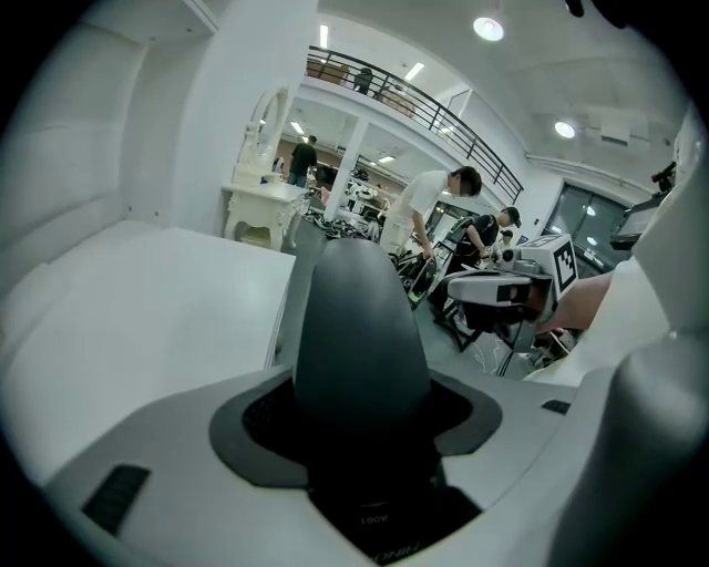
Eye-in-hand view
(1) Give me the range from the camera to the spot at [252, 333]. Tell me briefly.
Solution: Roughly 0.20 m from the viewpoint.
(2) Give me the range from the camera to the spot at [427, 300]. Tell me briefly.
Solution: Roughly 2.24 m from the viewpoint.
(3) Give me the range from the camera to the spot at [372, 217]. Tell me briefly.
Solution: Roughly 3.83 m from the viewpoint.
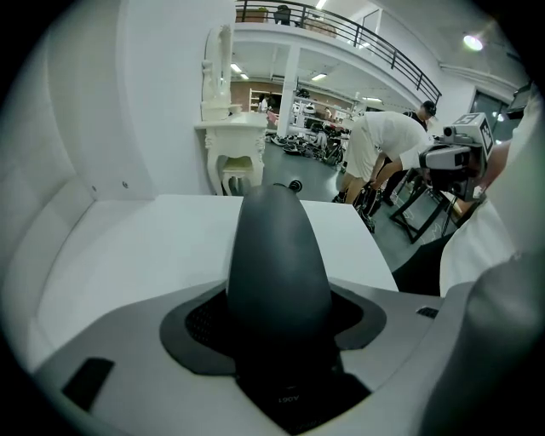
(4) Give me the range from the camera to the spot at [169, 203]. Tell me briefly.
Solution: Roughly 0.18 m from the viewpoint.
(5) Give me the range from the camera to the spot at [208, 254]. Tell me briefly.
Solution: Roughly 0.13 m from the viewpoint.
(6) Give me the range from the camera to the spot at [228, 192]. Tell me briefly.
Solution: Roughly 1.10 m from the viewpoint.
